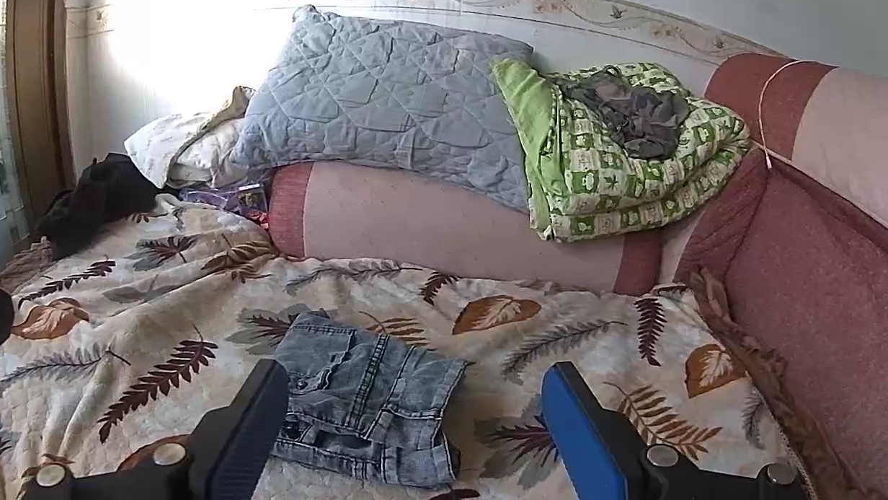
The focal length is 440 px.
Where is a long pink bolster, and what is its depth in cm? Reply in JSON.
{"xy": [462, 237], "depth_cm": 81.2}
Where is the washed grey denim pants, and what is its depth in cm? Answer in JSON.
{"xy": [368, 410], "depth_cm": 43.9}
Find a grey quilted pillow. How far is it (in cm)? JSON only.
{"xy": [383, 99], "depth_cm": 78.8}
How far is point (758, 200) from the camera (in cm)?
69.1
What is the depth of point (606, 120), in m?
0.731
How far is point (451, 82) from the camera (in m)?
0.804
